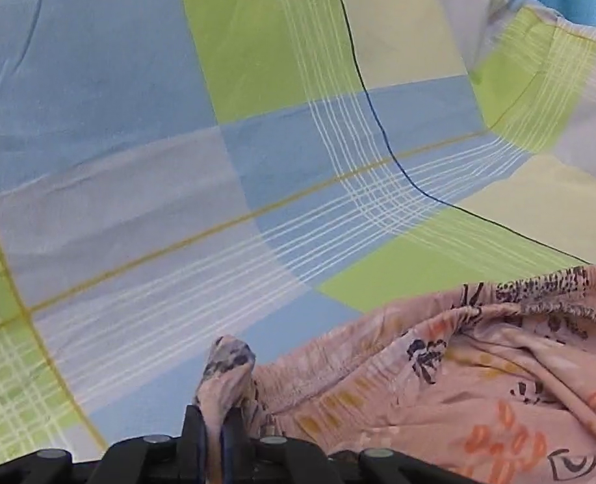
> Depth of the spot at pixel (x=197, y=245) from the viewer? No need to be exact.
Roughly 32 cm.
> What distance separates the spot at pixel (x=6, y=288) from the spot at pixel (x=474, y=294)? No need to be exact.
It comes to 25 cm.
> i need the depth for the spot at pixel (x=23, y=78)
No need to be exact.
Roughly 23 cm.
> Is the spot at pixel (x=6, y=288) nearer the camera than the spot at pixel (x=552, y=134) is?
yes
> Would you say the spot at pixel (x=90, y=95) lies more than 20 cm from where the camera is?
yes
